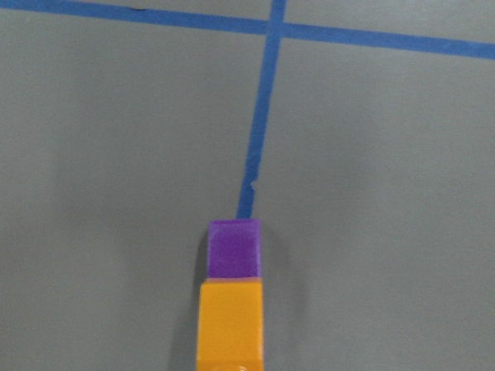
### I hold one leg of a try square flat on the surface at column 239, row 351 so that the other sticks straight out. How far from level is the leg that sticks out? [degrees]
~65°

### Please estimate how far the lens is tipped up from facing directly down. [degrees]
~4°

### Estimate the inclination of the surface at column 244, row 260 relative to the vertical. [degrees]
~70°

